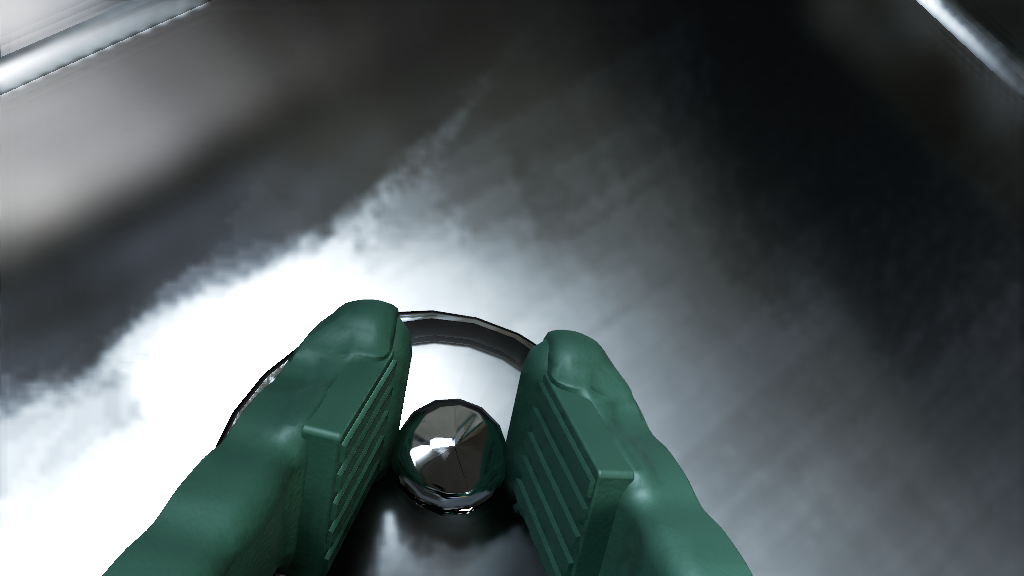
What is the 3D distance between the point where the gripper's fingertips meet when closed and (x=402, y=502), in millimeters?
22

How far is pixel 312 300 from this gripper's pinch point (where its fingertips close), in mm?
59

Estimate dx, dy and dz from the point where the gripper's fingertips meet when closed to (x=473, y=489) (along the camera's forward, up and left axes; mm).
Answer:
(-10, -14, -3)

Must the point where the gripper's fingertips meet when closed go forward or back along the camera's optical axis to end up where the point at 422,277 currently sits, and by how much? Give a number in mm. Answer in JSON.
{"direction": "forward", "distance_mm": 52}

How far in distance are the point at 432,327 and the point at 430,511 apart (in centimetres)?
4.3

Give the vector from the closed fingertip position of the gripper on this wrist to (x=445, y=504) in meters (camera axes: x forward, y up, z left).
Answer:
(-0.011, -0.016, 0.001)

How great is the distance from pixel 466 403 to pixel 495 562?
31 mm

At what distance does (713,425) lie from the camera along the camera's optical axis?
0.224 meters

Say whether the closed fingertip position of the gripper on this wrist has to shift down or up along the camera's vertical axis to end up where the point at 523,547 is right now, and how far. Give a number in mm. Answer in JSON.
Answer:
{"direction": "down", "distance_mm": 28}

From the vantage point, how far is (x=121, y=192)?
22.3cm

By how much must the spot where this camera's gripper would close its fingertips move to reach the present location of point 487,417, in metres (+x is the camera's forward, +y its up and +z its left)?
(-0.004, -0.003, -0.005)

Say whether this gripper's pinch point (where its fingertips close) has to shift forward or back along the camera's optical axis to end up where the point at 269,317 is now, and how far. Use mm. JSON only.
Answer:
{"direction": "forward", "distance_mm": 41}

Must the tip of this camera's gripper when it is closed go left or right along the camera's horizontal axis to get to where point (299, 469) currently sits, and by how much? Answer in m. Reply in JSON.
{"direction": "left", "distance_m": 0.019}

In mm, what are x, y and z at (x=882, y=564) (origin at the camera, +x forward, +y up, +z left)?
(217, -61, -82)

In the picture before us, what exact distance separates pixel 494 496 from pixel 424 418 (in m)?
0.025

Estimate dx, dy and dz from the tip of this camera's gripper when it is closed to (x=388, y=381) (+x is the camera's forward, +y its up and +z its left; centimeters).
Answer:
(-1.9, 0.5, 1.0)

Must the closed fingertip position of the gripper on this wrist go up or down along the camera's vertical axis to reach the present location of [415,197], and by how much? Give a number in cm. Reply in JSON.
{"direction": "up", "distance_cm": 4.2}

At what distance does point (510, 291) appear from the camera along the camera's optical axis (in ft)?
0.754

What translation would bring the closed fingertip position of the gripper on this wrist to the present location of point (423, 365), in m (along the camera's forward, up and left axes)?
(0.018, 0.005, 0.008)

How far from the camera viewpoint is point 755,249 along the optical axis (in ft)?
0.812
